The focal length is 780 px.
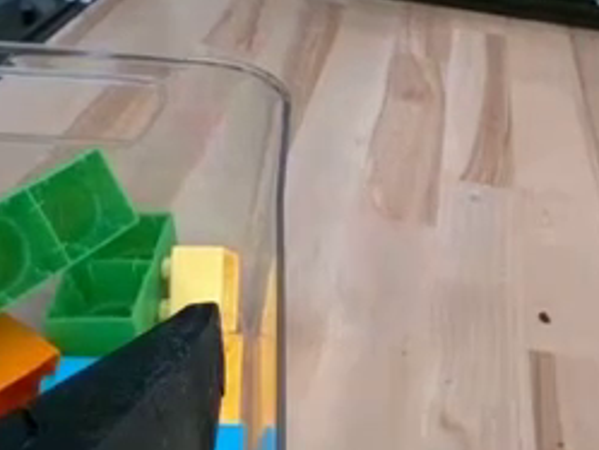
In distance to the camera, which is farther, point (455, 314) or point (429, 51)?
point (429, 51)

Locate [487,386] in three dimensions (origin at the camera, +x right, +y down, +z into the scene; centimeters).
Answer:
(7.7, 6.5, 31.5)

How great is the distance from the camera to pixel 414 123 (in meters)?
0.49

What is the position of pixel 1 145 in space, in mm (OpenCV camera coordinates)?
(-157, -43, 435)

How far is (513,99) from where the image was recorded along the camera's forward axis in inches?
20.78

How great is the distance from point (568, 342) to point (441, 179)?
0.438ft

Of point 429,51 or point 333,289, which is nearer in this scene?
point 333,289

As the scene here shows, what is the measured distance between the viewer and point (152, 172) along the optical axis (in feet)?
1.41

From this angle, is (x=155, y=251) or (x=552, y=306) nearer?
(x=155, y=251)

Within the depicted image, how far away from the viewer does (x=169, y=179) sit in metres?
0.42

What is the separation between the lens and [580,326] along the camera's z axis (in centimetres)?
34.7

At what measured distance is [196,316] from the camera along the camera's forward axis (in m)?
0.10

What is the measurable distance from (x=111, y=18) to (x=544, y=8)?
1.151 feet

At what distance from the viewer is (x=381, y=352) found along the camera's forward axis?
1.075 feet

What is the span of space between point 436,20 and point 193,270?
1.386 feet

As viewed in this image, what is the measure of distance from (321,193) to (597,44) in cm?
33.7

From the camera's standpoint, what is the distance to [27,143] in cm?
43.8

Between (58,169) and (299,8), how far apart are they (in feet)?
1.31

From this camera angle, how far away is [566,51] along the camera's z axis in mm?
609

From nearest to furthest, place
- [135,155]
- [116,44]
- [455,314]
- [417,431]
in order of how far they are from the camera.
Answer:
1. [417,431]
2. [455,314]
3. [135,155]
4. [116,44]

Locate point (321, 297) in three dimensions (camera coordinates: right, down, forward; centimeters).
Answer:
(1.1, 3.2, 35.4)

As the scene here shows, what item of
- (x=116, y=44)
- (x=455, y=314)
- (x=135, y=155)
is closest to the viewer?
(x=455, y=314)

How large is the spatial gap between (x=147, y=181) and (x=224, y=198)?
0.04 m
